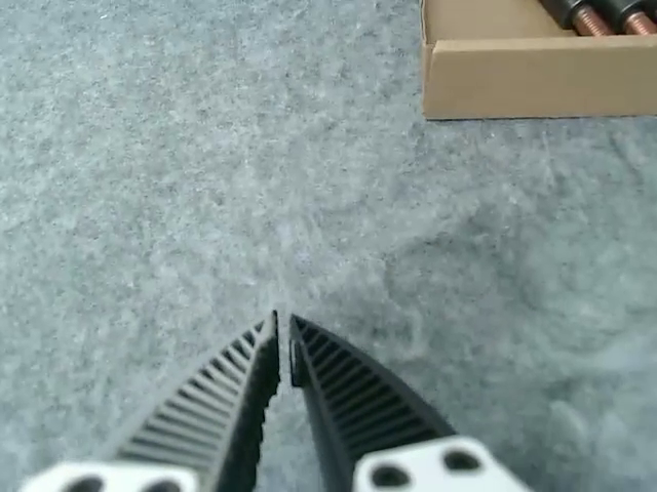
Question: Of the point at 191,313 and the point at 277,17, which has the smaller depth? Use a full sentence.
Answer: Comparing how far the point at 191,313 and the point at 277,17 are from the camera, the nearer is the point at 191,313.

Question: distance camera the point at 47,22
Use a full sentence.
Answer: Along the camera's viewing axis, the point at 47,22 is 28 centimeters out.

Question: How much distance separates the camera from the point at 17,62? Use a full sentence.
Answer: The depth of the point at 17,62 is 27 centimeters.

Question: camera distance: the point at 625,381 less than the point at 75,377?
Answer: Yes

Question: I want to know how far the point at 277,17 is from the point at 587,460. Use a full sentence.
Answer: Taking depth into account, the point at 277,17 and the point at 587,460 are 25 centimeters apart.

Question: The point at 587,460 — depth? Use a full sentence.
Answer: In camera coordinates, the point at 587,460 has a depth of 14 centimeters.

